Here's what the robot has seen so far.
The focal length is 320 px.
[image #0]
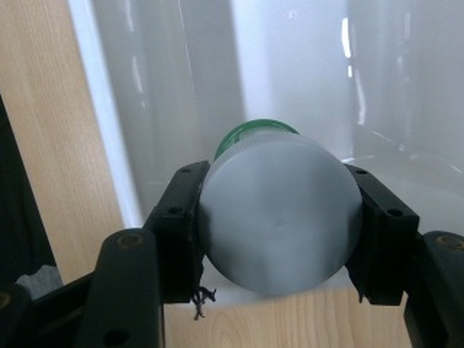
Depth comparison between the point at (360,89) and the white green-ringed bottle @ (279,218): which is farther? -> I think the point at (360,89).
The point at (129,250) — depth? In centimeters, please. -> Around 6.8 cm.
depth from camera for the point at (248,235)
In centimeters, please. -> Depth: 8.1 cm.
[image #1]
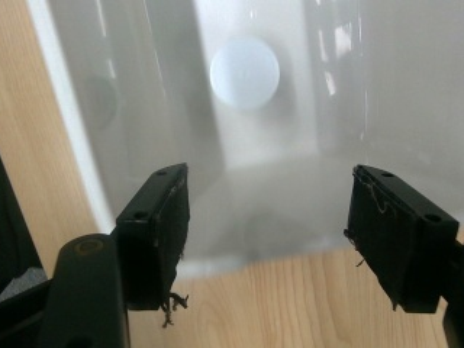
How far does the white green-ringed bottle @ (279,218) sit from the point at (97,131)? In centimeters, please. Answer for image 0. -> 19.2 cm or so.
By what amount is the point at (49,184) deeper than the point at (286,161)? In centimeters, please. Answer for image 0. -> The gap is 16.7 cm.
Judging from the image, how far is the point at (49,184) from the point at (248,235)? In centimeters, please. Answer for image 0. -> I'd say 21.7 cm.
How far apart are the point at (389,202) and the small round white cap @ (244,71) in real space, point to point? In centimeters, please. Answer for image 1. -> I get 16.4 cm.
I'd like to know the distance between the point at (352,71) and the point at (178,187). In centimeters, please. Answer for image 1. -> About 19.7 cm.
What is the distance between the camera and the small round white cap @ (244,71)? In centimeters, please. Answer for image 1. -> Somewhere near 22.2 cm.
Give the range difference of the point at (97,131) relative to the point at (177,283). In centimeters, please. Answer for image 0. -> That's about 15.3 cm.
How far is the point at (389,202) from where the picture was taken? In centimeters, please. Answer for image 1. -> Its depth is about 8.2 cm.
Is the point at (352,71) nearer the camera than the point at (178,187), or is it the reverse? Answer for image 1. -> The point at (178,187), I think.
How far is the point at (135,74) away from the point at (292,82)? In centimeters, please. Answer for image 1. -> Somewhere around 11.6 cm.
